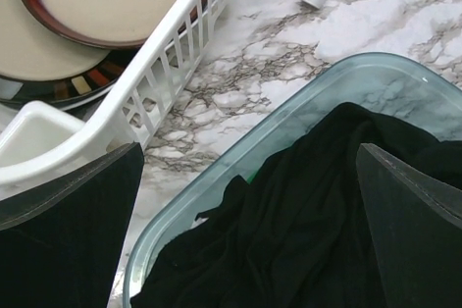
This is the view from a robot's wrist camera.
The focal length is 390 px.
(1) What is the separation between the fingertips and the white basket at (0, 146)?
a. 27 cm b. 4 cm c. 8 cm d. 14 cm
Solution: a. 27 cm
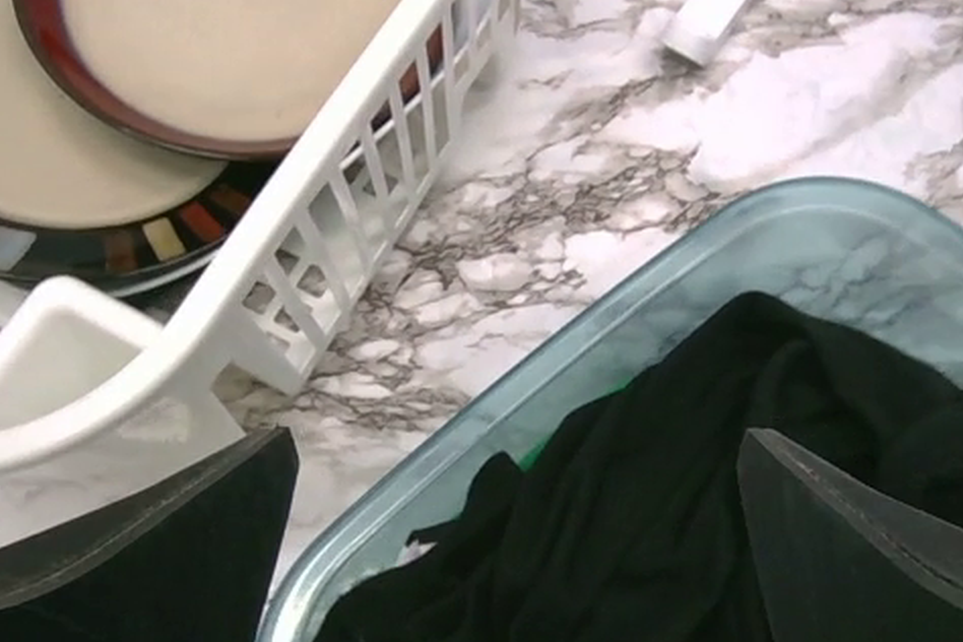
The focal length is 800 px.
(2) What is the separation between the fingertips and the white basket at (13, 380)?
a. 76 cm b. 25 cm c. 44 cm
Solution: b. 25 cm
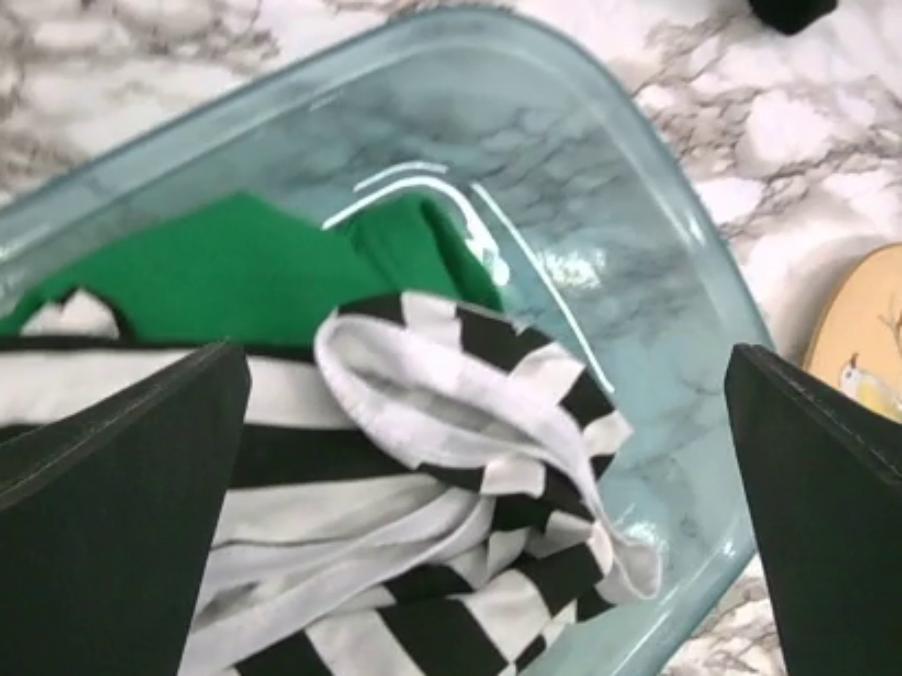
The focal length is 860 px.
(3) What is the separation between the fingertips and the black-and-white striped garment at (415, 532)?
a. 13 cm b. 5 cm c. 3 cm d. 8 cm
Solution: a. 13 cm
